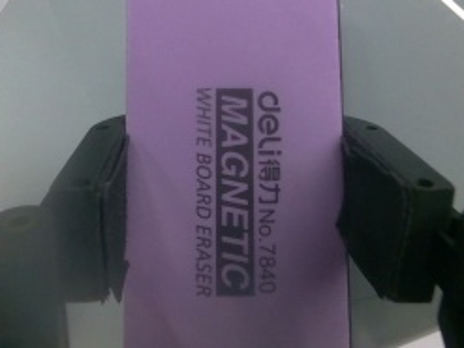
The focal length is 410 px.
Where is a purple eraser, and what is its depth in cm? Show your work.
Pixel: (237, 275)
Edge pixels: (130, 151), (339, 151)
Size in pixels = 339 − 130 = 209 px
Physical size ≈ 4.1 cm
Distance = focal length × physical size ÷ size in pixels = 410 × 4.1 ÷ 209 = 8.0 cm
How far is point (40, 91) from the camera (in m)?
0.197
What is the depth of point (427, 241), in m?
0.066
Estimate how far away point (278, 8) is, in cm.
8.3
